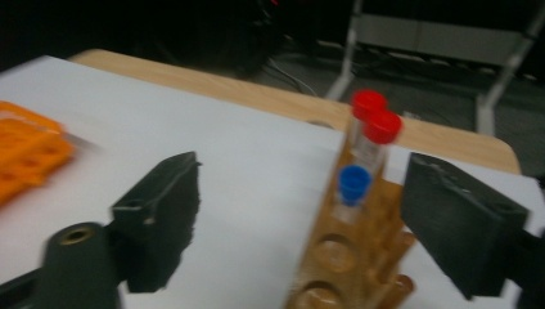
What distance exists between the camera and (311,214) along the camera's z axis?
0.271 meters

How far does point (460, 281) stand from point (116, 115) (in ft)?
1.425

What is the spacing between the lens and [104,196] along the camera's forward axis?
11.44 inches

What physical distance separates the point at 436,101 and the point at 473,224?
174.7 cm

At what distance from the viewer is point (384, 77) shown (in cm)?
174.7

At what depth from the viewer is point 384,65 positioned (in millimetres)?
1866

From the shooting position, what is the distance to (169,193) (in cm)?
7.0

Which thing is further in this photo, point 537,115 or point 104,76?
point 537,115

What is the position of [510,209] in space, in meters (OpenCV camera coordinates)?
(0.052, 0.012, 0.060)

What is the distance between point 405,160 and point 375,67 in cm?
169.9

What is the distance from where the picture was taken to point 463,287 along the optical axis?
0.070 metres

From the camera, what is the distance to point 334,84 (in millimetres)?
1679

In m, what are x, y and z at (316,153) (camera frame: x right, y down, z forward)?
(0.053, 0.000, 0.334)

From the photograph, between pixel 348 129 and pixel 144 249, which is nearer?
pixel 144 249

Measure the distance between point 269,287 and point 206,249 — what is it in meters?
0.065

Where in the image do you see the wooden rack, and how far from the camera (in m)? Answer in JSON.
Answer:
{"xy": [334, 256], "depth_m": 0.150}

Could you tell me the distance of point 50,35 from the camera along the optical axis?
41.89 inches
